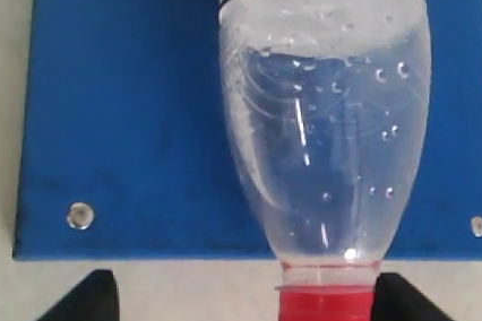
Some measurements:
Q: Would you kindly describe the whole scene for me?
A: A clear bottle with droplets on it is seen with its capped end towards the bottom of the photo. Behind it is a flat panel with round metal fasteners near its lower corners, against a pale surface. Dark gripper tips show at the bottom edge.
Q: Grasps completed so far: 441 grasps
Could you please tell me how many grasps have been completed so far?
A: So far, 441 grasps have been completed.
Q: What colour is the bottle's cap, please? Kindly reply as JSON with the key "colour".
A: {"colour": "red"}
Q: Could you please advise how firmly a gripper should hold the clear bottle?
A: Gently, to avoid squashing it.
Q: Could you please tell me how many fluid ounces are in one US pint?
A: There are 16 US fluid ounces in one US pint.
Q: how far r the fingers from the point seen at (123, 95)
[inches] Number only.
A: 3.7
